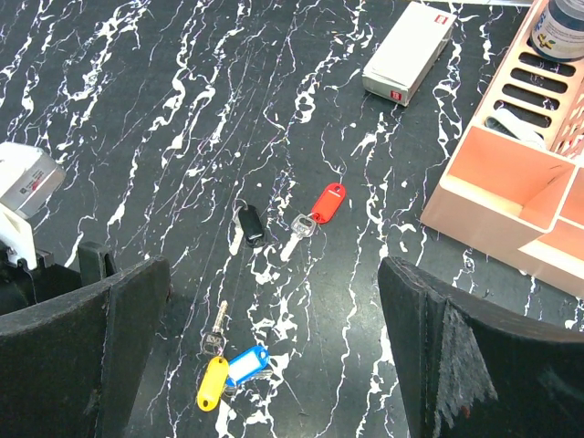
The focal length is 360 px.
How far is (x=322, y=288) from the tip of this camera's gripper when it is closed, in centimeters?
21.1

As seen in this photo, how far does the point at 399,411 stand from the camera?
1.009 ft

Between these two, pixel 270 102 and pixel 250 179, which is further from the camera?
pixel 270 102

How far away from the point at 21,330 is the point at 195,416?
308mm

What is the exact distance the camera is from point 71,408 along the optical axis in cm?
8.0

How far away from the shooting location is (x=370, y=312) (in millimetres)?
337

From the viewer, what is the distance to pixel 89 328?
8.7cm

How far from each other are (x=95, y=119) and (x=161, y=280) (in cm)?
41.8

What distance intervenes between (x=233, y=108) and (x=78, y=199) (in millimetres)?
217

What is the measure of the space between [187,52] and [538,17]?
42.7cm

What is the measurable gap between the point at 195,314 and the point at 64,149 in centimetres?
28.7

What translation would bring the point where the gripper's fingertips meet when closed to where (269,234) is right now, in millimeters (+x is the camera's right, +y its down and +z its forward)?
(-16, -4, 228)

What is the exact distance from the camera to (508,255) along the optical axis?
31.6 centimetres

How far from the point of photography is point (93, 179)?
17.10 inches

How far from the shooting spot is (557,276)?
0.30 meters

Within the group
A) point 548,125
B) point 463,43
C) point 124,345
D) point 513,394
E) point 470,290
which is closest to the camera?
point 513,394

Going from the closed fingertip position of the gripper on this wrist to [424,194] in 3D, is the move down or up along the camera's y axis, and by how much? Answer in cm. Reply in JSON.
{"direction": "up", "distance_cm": 4.5}

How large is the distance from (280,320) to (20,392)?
0.959 feet

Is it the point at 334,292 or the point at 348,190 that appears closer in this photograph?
the point at 334,292

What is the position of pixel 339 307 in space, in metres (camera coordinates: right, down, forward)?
(0.045, 0.082, 0.343)

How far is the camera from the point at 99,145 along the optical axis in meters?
0.45

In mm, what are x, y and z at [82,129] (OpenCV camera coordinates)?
(-273, -121, 463)

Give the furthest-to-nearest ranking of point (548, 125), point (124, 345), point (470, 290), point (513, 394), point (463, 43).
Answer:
point (463, 43)
point (548, 125)
point (470, 290)
point (124, 345)
point (513, 394)

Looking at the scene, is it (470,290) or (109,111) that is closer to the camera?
(470,290)

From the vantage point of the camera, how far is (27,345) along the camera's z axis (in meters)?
0.07

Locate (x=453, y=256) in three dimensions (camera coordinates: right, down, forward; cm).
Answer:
(15.4, 3.3, 34.2)

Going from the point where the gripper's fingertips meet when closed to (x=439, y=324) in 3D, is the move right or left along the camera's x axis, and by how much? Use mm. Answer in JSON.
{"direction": "right", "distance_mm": 46}
